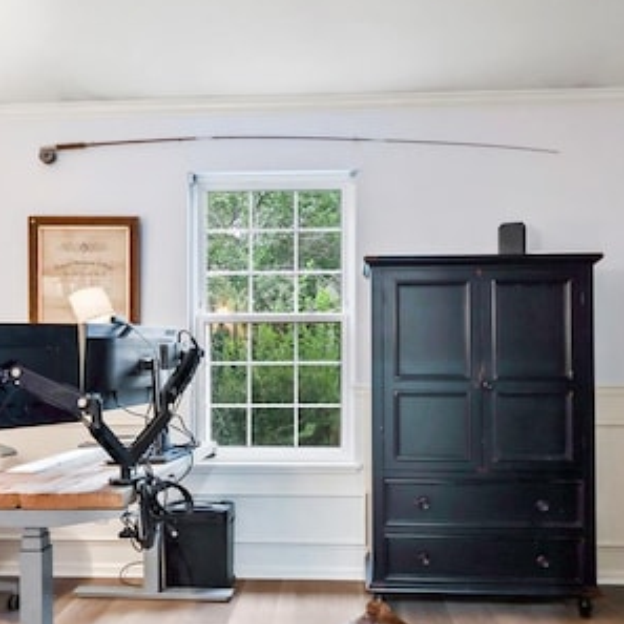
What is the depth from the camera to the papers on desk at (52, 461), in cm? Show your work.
Opposite edges: (8, 472), (106, 453)
Physical span across the line of sight ≈ 35.9 cm
Span in the image = √((106 − 8)² + (472 − 453)²) = 100 px
Focal length ≈ 740 px
Depth = focal length × physical span / span in the image = 740 × 35.9 / 100 = 265.7 cm
